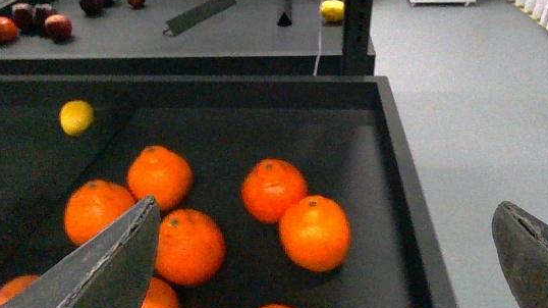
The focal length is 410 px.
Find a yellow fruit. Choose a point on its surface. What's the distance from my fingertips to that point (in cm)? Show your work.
Where the fingertips would meet: pixel (324, 213), depth ≈ 10.0 cm
Yellow fruit: pixel (75, 116), depth ≈ 82.2 cm
Ahead = object depth - fingertip depth = 82.2 - 10.0 = 72.2 cm
Right of the fingertips ≈ -45.0 cm
Down from the fingertips ≈ -3.4 cm
Total distance = √(ahead² + right² + down²) = √(72.2² + (-45.0)² + (-3.4)²) = 85.1 cm
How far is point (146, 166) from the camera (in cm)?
62.1
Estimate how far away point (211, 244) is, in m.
0.505
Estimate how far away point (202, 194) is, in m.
0.675
